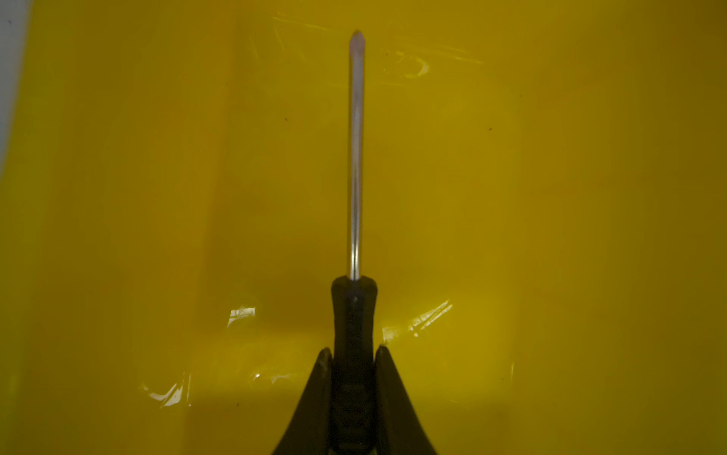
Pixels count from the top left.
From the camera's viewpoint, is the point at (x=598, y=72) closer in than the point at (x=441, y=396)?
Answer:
Yes.
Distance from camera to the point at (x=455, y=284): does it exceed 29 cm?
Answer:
No.
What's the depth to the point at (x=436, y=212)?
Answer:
13.3 cm.
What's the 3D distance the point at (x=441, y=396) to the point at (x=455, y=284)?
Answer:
5.5 cm.
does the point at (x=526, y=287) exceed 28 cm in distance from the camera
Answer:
No.
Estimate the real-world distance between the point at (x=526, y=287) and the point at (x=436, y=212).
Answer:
5.7 cm.
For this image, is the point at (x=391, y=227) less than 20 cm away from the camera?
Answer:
Yes.
